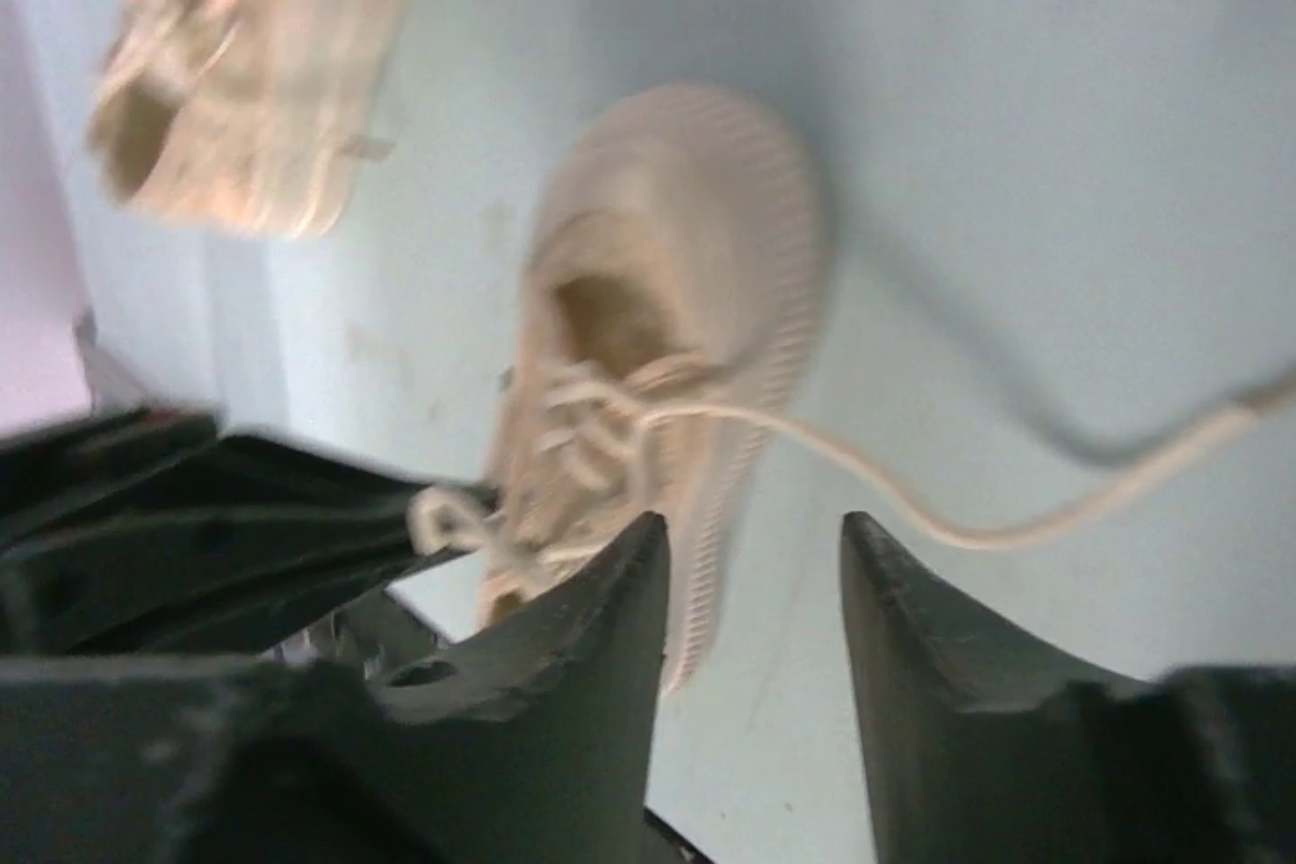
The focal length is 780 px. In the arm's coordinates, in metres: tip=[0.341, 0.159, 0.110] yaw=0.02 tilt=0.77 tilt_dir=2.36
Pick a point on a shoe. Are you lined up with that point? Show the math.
Shoe: pixel (236, 85)
Where the gripper would land if lowered straight down: (956, 386)
Offset right in the image ≈ -0.283 m
Offset up in the image ≈ 0.095 m
Image right, in the arm's axes = (cos(yaw), sin(yaw)) = (cos(0.02), sin(0.02)) = (1.000, 0.020)
Image up, in the arm's axes = (-sin(yaw), cos(yaw)) = (-0.020, 1.000)
Move = offset right × image right + offset up × image up = -0.283 × (1.000, 0.020) + 0.095 × (-0.020, 1.000) = (-0.285, 0.089) m
Goal = tip + move = (0.341, 0.159) + (-0.285, 0.089) = (0.056, 0.248) m
Length of the move = √((-0.285)² + 0.089²) = 0.299 m
Lined up (within 0.02 m)? 0.299 ≥ 0.02, so no
